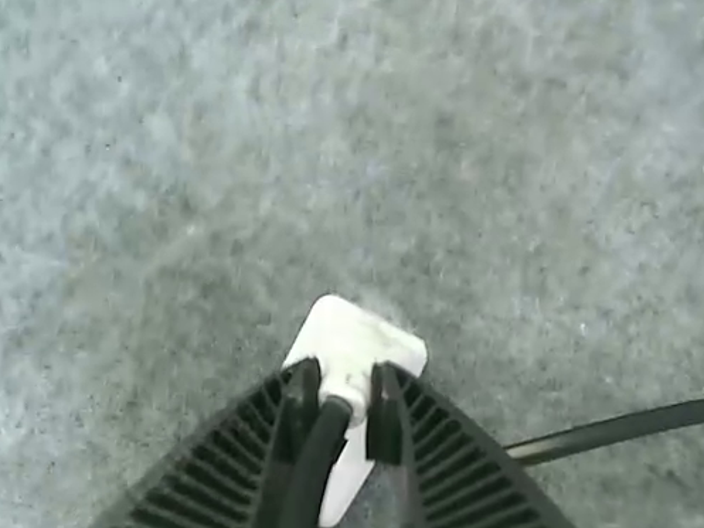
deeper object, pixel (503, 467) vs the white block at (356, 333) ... white block at (356, 333)
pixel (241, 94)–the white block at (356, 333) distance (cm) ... 8
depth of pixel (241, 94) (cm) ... 18
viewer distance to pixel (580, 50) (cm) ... 18
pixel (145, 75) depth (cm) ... 19
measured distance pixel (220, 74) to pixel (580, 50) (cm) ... 10
